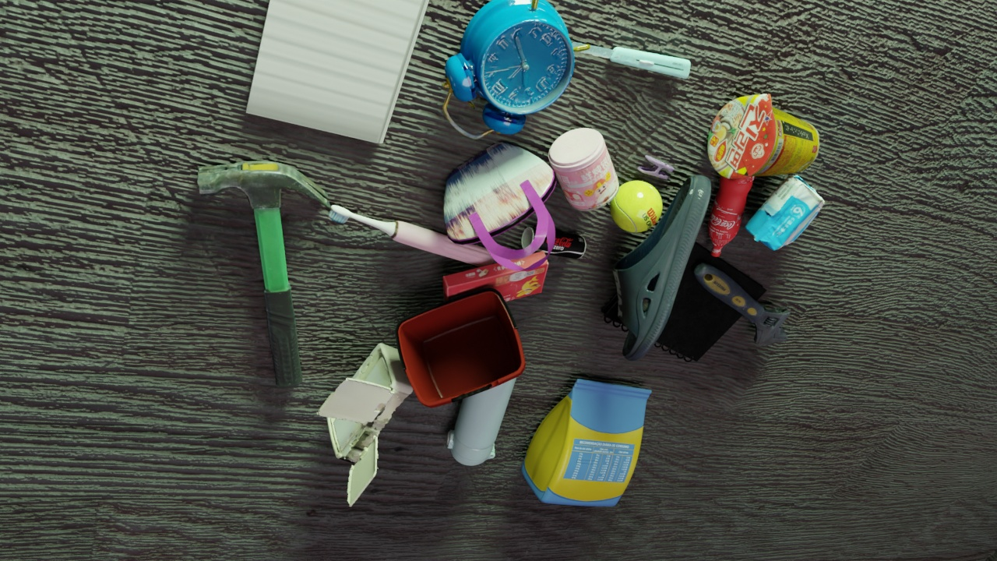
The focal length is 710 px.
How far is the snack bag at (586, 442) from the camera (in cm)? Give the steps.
Edges: (594, 380), (571, 505)
Actual span parallel to the image plane ≈ 20.5 cm
Apparent span = √((594 - 571)² + (505 - 380)²) = 127 px
Distance = focal length × actual span / apparent span = 710 × 20.5 / 127 = 114.6 cm
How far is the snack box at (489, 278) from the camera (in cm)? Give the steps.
Edges: (444, 296), (548, 269)
Actual span parallel to the image plane ≈ 13.7 cm
Apparent span = √((548 - 444)² + (296 - 269)²) = 107 px
Distance = focal length × actual span / apparent span = 710 × 13.7 / 107 = 90.9 cm
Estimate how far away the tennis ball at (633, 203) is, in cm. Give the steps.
Edges: (636, 180), (636, 233)
Actual span parallel to the image plane ≈ 6.8 cm
Apparent span = 233 - 180 = 53 px
Distance = focal length × actual span / apparent span = 710 × 6.8 / 53 = 91.1 cm
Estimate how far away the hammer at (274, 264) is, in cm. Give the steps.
Edges: (207, 165), (296, 385)
Actual span parallel to the image plane ≈ 27.9 cm
Apparent span = √((296 - 207)² + (385 - 165)²) = 237 px
Distance = focal length × actual span / apparent span = 710 × 27.9 / 237 = 83.6 cm
